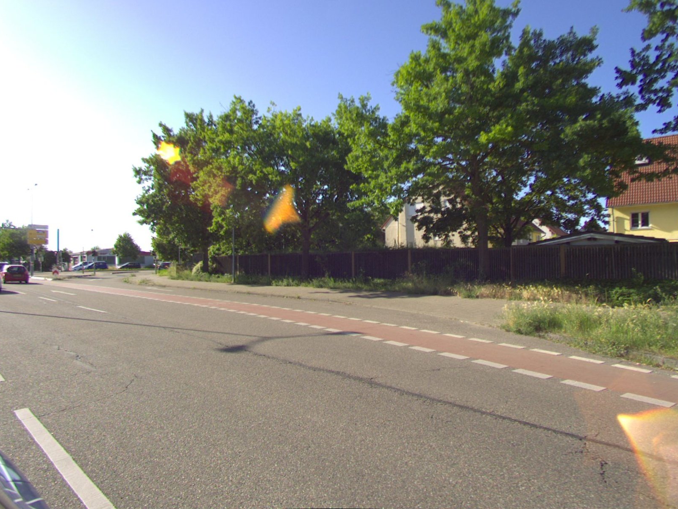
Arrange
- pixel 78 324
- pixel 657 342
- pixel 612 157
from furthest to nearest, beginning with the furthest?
1. pixel 612 157
2. pixel 78 324
3. pixel 657 342

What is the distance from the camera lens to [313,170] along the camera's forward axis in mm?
22795

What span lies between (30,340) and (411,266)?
704 inches

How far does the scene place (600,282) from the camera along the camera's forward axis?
15.8 metres

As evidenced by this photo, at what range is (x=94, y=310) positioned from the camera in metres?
13.5

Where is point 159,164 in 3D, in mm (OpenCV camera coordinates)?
(-13432, -6484, 31371)

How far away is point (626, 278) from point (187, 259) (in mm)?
43894

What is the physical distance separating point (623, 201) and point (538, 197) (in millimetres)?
12804

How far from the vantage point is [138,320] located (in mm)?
11118

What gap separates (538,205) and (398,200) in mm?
11477

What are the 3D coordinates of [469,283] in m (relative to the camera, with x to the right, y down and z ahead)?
(5.45, 1.20, 17.66)

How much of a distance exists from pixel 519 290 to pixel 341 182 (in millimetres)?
12628

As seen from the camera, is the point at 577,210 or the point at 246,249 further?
the point at 246,249

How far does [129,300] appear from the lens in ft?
58.6

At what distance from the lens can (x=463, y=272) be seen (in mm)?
20393

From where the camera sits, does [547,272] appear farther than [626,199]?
No

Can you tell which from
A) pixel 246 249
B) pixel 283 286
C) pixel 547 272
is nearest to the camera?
pixel 547 272

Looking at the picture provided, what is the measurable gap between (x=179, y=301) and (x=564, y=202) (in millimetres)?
18579

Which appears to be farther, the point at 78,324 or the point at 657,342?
the point at 78,324

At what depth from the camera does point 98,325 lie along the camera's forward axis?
10.1 m

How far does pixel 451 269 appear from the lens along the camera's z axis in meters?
20.7

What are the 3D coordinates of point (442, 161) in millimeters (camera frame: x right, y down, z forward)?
(3980, -3466, 16301)

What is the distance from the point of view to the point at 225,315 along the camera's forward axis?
40.5 feet
